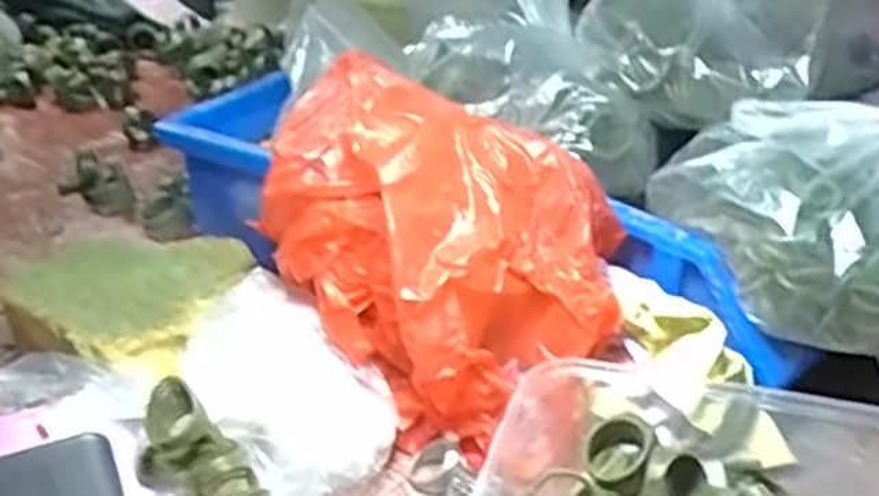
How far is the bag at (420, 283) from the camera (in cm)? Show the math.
Opposite edges: (320, 76), (590, 354)
Actual size ≈ 16.2 cm
Size in pixels = √((590 − 320)² + (354 − 76)²) = 388 px
Focal length ≈ 920 px
Depth = focal length × actual size ÷ size in pixels = 920 × 16.2 ÷ 388 = 38.4 cm
